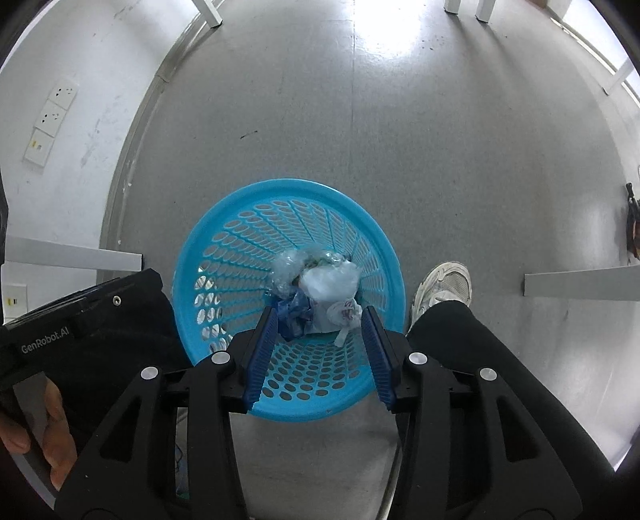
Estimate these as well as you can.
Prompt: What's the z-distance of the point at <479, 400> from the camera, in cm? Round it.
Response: Looks like 5 centimetres.

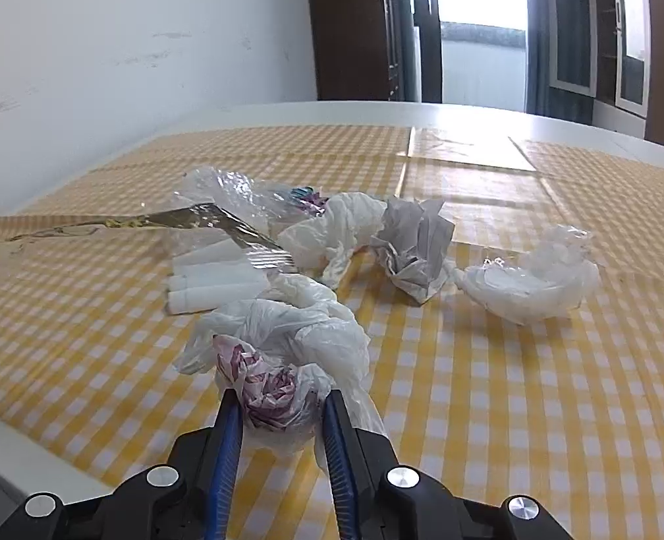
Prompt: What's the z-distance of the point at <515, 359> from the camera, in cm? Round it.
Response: Looks like 22 centimetres.

